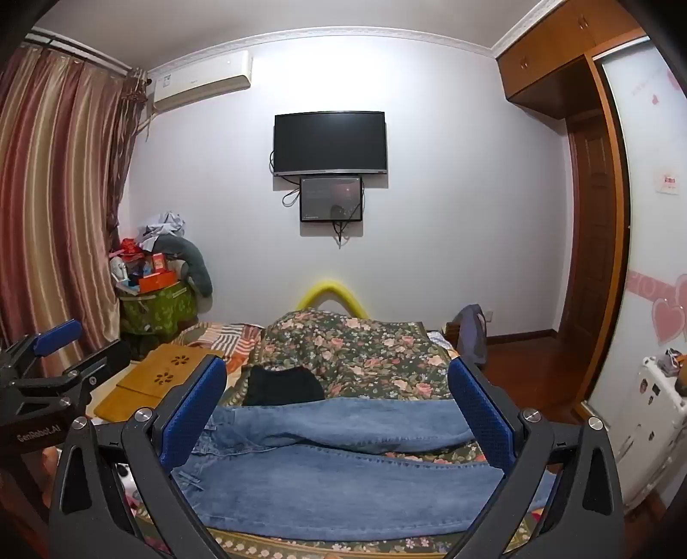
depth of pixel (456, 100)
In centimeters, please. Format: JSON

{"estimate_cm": 146.5}

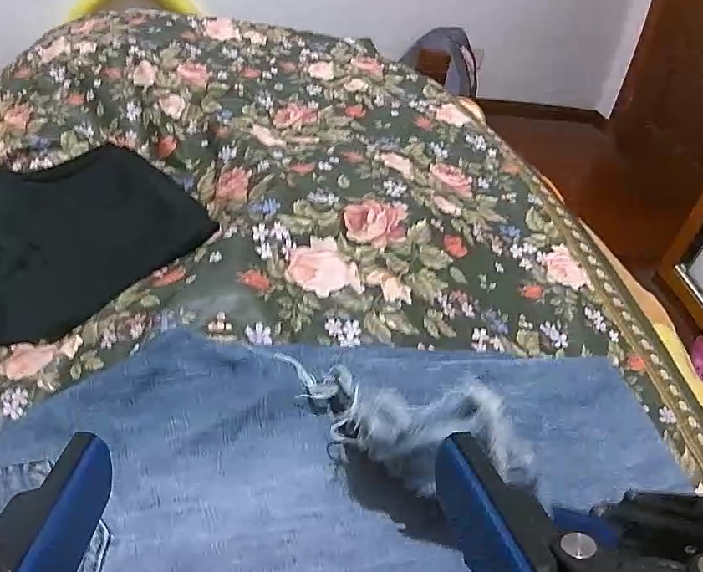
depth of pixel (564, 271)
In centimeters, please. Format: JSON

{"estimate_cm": 49.2}

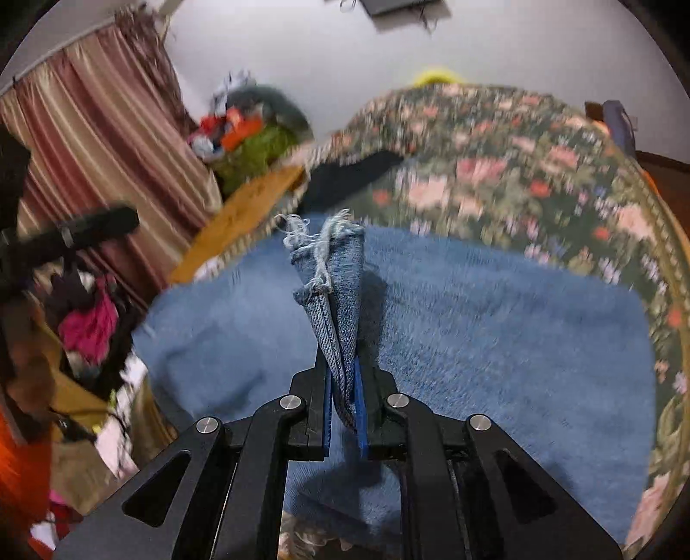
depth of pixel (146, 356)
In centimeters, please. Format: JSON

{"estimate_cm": 26.9}

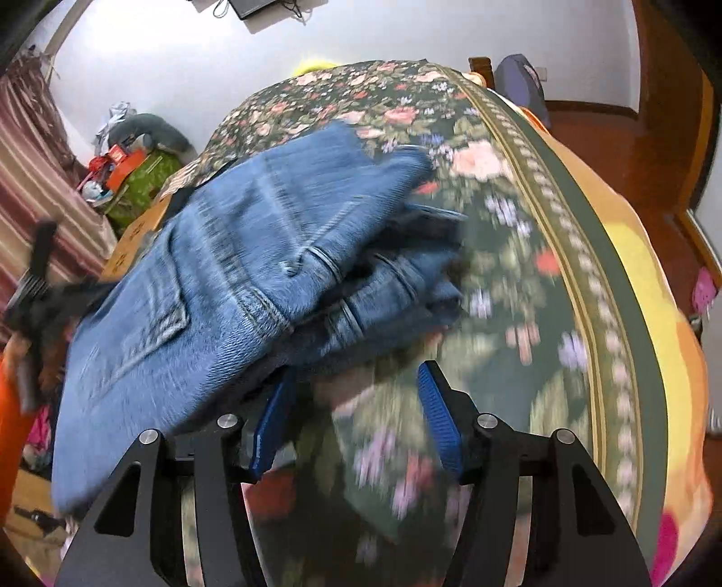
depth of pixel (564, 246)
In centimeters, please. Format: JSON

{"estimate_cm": 14.6}

